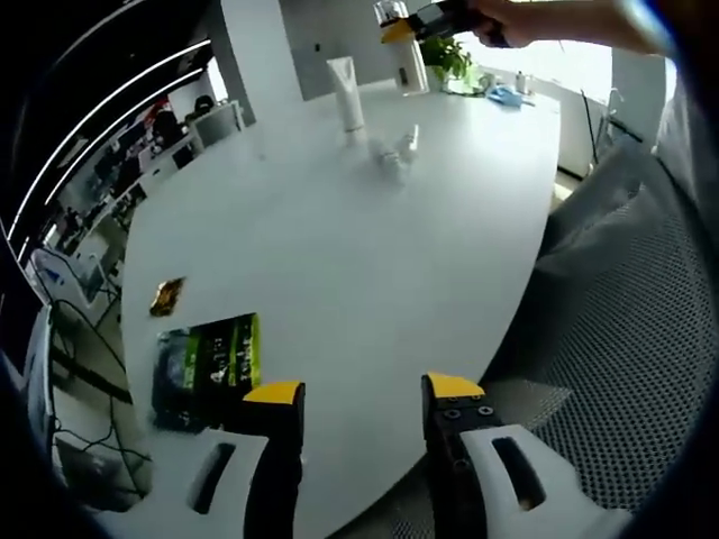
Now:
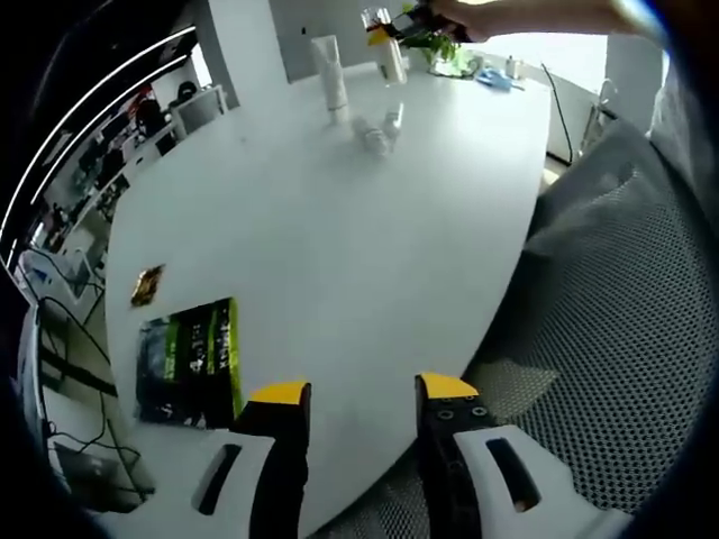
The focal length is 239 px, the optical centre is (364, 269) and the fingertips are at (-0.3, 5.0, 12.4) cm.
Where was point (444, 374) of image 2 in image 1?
[451, 376]
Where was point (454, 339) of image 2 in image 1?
[468, 353]
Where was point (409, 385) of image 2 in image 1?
[417, 387]
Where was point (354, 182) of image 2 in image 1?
[370, 202]
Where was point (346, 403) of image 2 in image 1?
[360, 414]
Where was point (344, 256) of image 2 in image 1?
[362, 275]
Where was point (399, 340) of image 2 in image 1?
[413, 353]
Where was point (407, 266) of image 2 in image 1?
[422, 284]
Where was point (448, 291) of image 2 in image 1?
[463, 307]
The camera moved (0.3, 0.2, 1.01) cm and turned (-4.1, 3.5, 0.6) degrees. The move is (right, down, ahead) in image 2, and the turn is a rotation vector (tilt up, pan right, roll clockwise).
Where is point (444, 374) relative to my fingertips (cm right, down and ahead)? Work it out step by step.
Match in image 1: (451, 376)
Lens distortion: too large to triangulate
Estimated depth ≈ 14.2 cm
Right of the camera ≈ 5.4 cm
Down from the camera ≈ 7.0 cm
From the fingertips = (right, down, depth) − fingertips = (5.4, 7.0, 14.2) − (-0.3, 5.0, 12.4) = (5.7, 2.0, 1.8) cm
Is that point where the fingertips would close? no
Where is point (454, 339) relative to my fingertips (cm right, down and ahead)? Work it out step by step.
Match in image 1: (468, 353)
Lens distortion: too large to triangulate
Estimated depth ≈ 15.5 cm
Right of the camera ≈ 6.4 cm
Down from the camera ≈ 4.9 cm
From the fingertips = (right, down, depth) − fingertips = (6.4, 4.9, 15.5) − (-0.3, 5.0, 12.4) = (6.7, -0.1, 3.1) cm
Is that point where the fingertips would close? no
